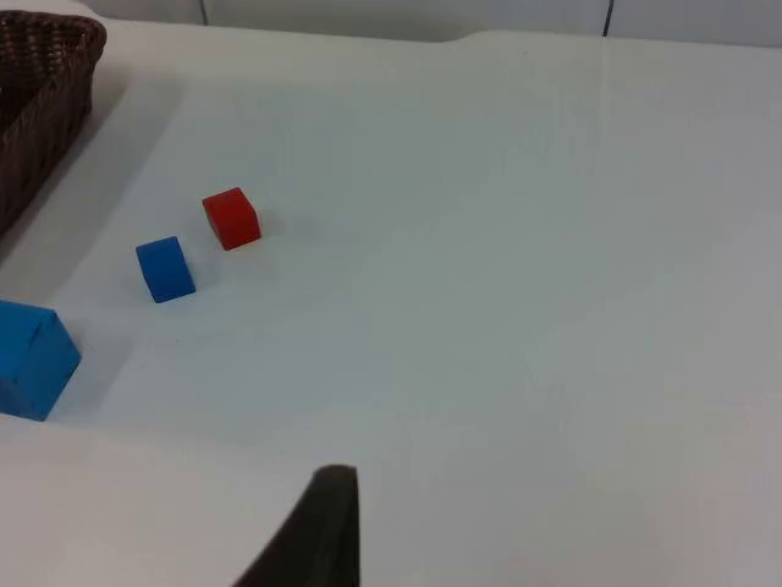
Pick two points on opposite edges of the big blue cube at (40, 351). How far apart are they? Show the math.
Actual size ≈ 6.7 cm
Edges: (40, 307), (40, 420)
Size in pixels = 420 - 307 = 113 px
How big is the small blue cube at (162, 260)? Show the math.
Actual size ≈ 4.2 cm
Edges: (156, 239), (174, 299)
Size in pixels = sqrt((174 - 156)^2 + (299 - 239)^2) = 63 px
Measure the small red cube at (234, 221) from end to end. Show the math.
Actual size ≈ 4.1 cm
Edges: (222, 192), (244, 245)
Size in pixels = sqrt((244 - 222)^2 + (245 - 192)^2) = 57 px
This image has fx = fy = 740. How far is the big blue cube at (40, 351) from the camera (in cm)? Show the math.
Depth = focal length * actual size / size in pixels = 740 * 6.7 / 113 = 43.9 cm
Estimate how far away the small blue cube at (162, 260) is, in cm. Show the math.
Depth = focal length * actual size / size in pixels = 740 * 4.2 / 63 = 49.3 cm
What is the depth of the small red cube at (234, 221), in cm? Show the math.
Depth = focal length * actual size / size in pixels = 740 * 4.1 / 57 = 53.2 cm
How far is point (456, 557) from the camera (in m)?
0.393
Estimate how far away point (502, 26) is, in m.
0.729
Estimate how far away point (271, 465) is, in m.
0.430
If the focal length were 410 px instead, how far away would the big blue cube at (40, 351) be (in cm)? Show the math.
Depth = focal length * actual size / size in pixels = 410 * 6.7 / 113 = 24.3 cm
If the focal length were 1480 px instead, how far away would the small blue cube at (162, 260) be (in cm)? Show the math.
Depth = focal length * actual size / size in pixels = 1480 * 4.2 / 63 = 98.7 cm
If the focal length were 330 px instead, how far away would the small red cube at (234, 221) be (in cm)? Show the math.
Depth = focal length * actual size / size in pixels = 330 * 4.1 / 57 = 23.7 cm
